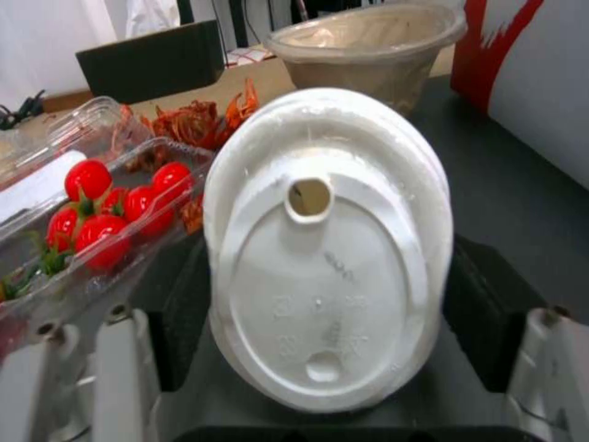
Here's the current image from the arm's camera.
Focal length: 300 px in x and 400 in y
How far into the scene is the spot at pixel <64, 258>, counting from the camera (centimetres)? Around 19.3 centimetres.
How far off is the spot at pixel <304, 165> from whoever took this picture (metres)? Estimated at 0.094 metres.
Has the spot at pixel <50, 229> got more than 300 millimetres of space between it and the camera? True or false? False.
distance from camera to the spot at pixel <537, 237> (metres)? Its depth is about 0.158 metres.
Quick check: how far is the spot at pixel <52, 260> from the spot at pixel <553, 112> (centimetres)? Estimated: 32.9 centimetres.
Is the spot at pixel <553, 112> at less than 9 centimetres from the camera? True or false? False.
